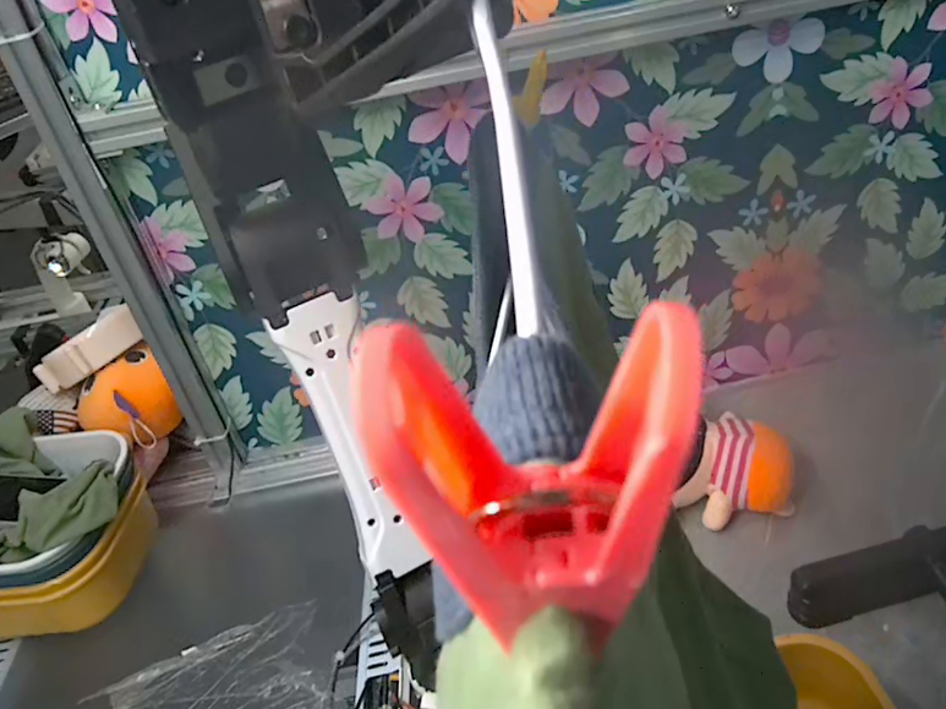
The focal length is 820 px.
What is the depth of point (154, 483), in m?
0.949
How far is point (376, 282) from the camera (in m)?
0.877
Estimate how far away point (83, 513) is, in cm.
76.2
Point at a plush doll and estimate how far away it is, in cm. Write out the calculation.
Location: (742, 476)
Endpoints: (721, 529), (767, 428)
Size in pixels = √((767 - 721)² + (529 - 428)²) = 111 px
Actual size ≈ 9.7 cm
Depth = focal length × actual size / size in pixels = 820 × 9.7 / 111 = 71.7 cm
